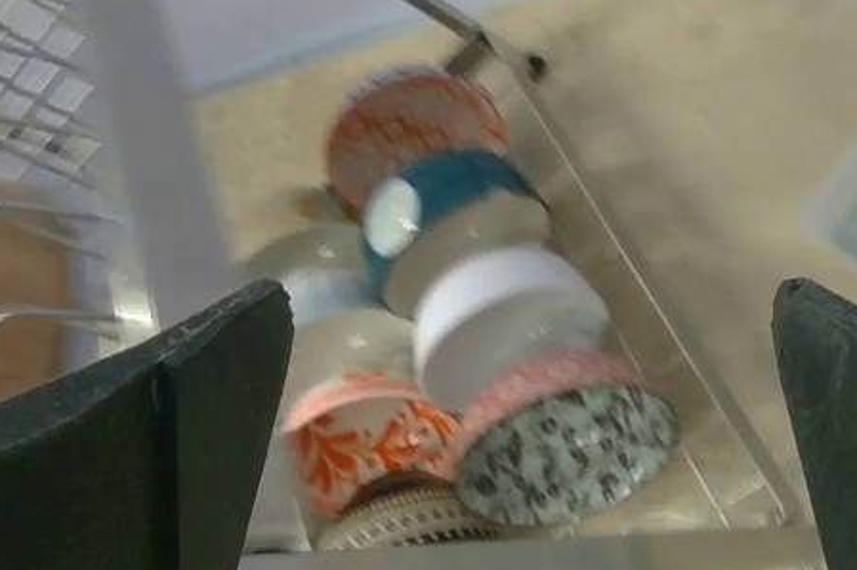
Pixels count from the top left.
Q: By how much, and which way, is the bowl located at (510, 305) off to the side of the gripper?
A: left by 13 millimeters
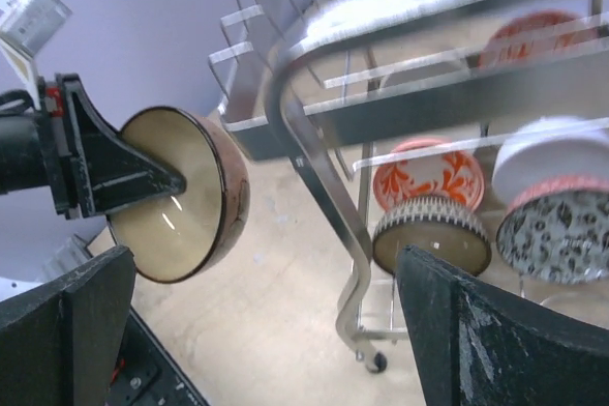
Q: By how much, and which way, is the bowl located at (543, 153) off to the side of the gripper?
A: right by 246 millimeters
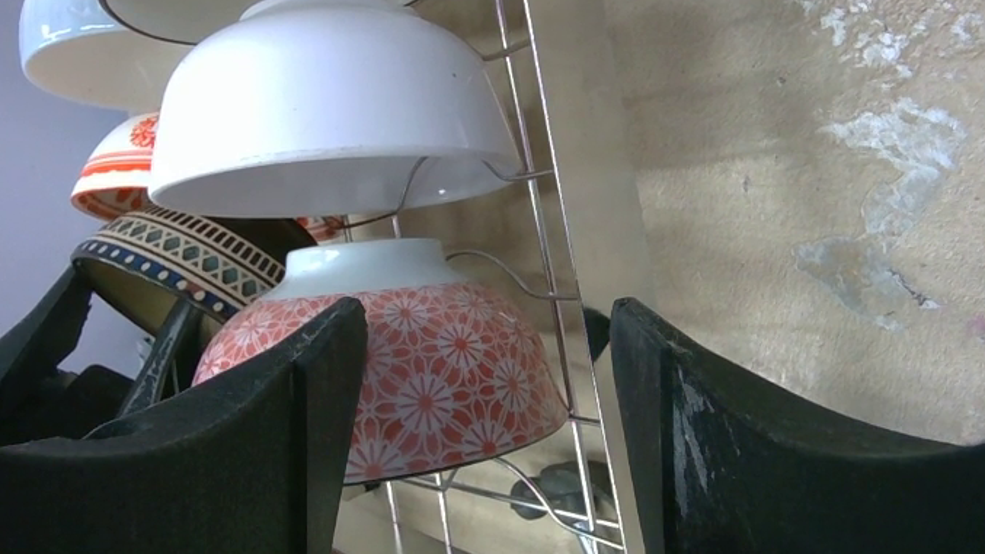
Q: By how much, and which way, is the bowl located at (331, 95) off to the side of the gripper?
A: left by 40 millimeters
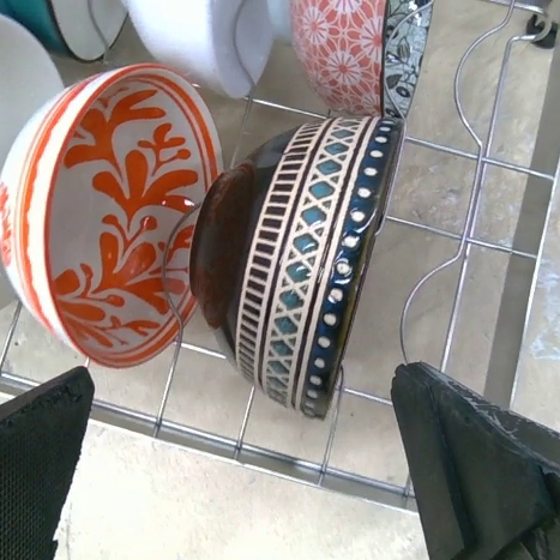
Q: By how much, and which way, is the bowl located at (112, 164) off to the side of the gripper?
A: left by 65 millimeters
